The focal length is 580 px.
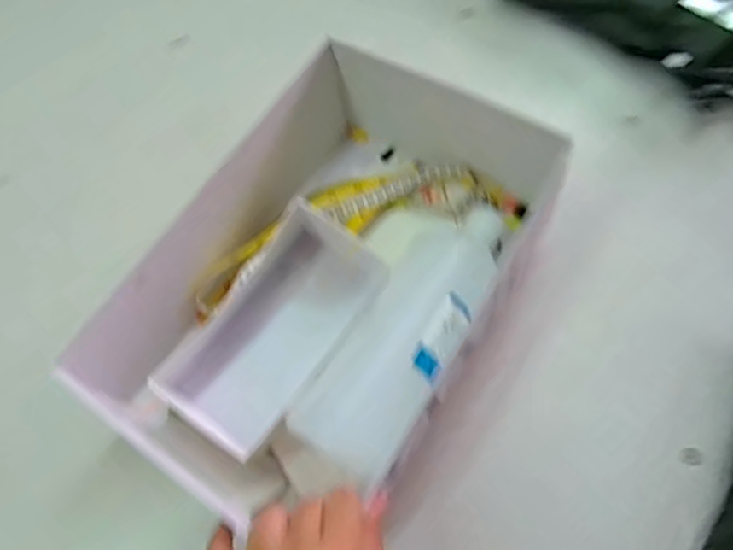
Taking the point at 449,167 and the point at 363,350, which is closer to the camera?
the point at 363,350

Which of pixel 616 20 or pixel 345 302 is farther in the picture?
pixel 616 20

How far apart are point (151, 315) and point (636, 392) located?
1.361 feet

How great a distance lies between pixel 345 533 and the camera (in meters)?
0.312

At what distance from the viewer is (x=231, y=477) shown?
0.437 meters

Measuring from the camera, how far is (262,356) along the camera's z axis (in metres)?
0.480

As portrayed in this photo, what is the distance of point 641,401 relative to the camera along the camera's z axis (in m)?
0.505

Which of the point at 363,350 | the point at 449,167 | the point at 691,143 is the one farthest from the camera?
the point at 691,143

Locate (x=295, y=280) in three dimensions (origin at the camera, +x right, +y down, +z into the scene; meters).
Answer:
(-0.061, 0.005, 0.492)

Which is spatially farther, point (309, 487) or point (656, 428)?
point (656, 428)

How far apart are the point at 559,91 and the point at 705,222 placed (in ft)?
0.664

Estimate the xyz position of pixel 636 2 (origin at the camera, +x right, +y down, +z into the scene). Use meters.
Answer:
(0.278, -0.281, 0.598)

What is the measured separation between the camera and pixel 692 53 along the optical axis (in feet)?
1.913

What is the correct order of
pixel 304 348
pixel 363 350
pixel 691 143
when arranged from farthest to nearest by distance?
pixel 691 143 > pixel 304 348 > pixel 363 350

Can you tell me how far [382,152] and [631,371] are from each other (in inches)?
12.21

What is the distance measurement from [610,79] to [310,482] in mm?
504

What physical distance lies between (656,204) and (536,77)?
187 mm

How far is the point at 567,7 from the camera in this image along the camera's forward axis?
2.062ft

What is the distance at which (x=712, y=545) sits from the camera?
0.425m

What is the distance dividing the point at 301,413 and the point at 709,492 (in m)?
0.341

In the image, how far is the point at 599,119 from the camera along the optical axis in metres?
0.614

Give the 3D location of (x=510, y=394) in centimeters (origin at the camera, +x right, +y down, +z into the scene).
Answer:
(12.9, 10.7, 52.0)

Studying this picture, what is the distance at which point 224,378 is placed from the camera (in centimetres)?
46.7
